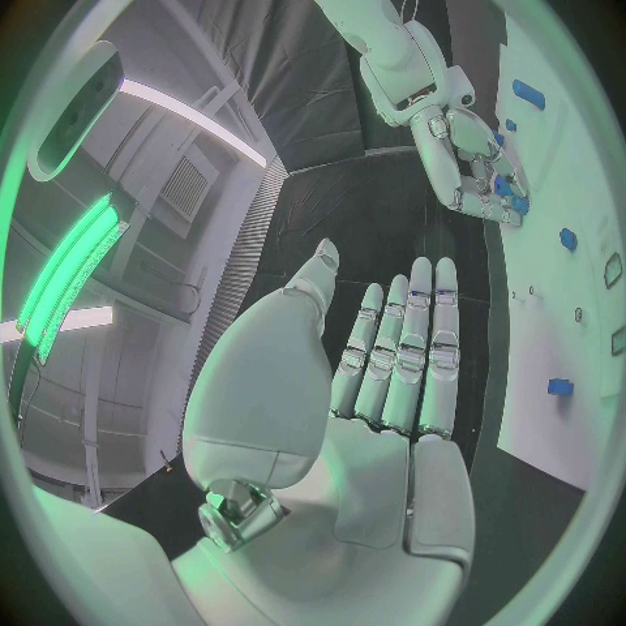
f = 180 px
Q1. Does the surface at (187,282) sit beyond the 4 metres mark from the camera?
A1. no

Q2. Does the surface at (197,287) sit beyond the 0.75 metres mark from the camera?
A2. yes

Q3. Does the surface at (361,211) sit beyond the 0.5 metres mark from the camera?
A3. yes

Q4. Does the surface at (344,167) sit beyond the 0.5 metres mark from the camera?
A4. yes

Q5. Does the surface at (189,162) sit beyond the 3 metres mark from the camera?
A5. no

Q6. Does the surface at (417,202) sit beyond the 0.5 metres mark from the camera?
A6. yes

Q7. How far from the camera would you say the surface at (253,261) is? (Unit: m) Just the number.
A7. 1.24

